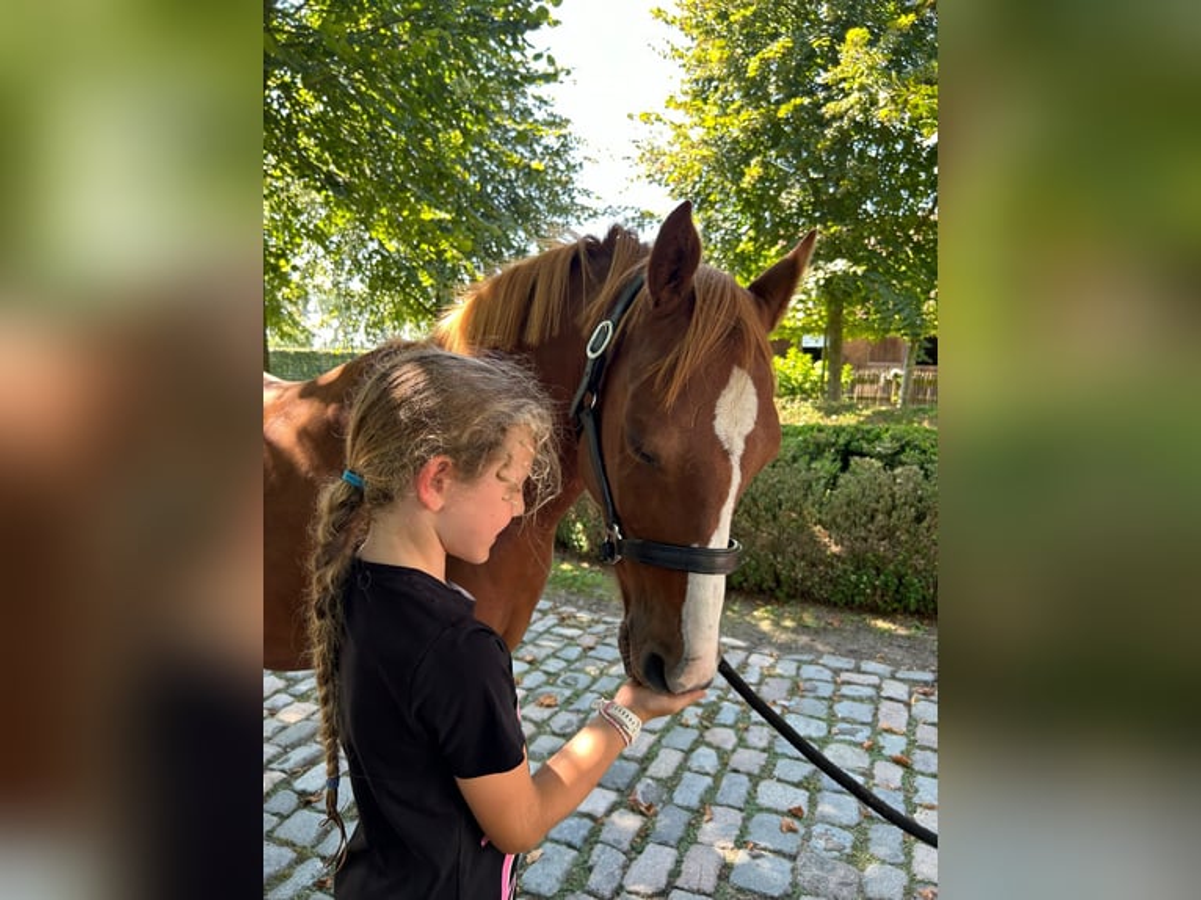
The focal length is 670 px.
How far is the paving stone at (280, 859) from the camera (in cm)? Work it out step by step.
Edges: (269, 842), (269, 882)
Physical size ≈ 18.1 cm
Size in the image = 882 - 842 = 40 px
Depth = focal length · physical size / size in the image = 670 · 18.1 / 40 = 303.2 cm
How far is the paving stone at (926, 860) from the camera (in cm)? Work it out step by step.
Edges: (925, 844), (925, 880)
Physical size ≈ 16.4 cm
Size in the image = 880 - 844 = 36 px
Depth = focal length · physical size / size in the image = 670 · 16.4 / 36 = 305.2 cm
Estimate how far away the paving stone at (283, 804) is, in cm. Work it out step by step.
Edges: (265, 803), (298, 803)
Physical size ≈ 16.6 cm
Size in the image = 298 - 265 = 33 px
Depth = focal length · physical size / size in the image = 670 · 16.6 / 33 = 337.0 cm
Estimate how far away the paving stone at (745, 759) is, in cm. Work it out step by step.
Edges: (729, 760), (765, 760)
Physical size ≈ 20.7 cm
Size in the image = 765 - 729 = 36 px
Depth = focal length · physical size / size in the image = 670 · 20.7 / 36 = 385.2 cm
